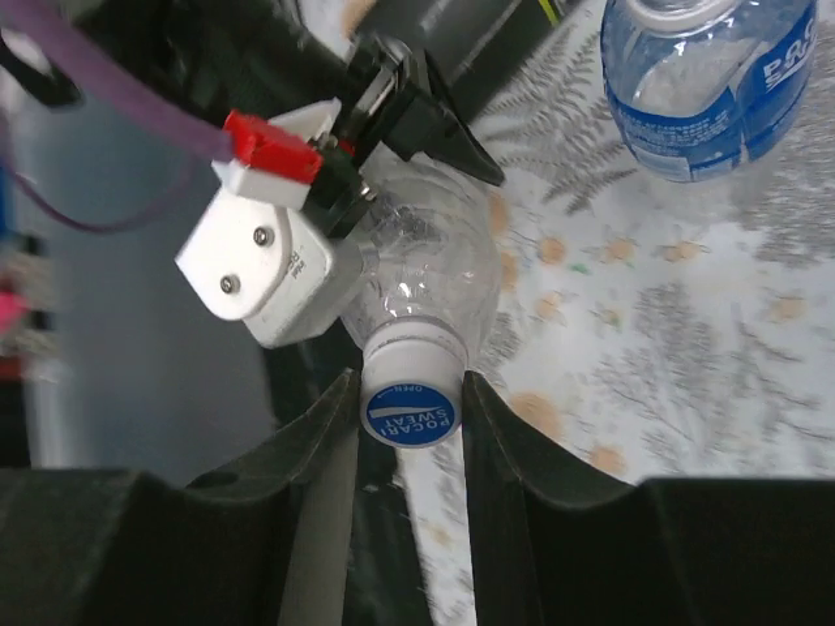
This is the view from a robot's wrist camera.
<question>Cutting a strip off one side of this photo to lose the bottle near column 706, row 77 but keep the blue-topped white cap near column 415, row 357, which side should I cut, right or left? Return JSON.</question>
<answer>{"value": "right"}</answer>
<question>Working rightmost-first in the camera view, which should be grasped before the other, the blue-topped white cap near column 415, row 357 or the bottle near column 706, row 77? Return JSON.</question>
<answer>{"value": "the bottle"}</answer>
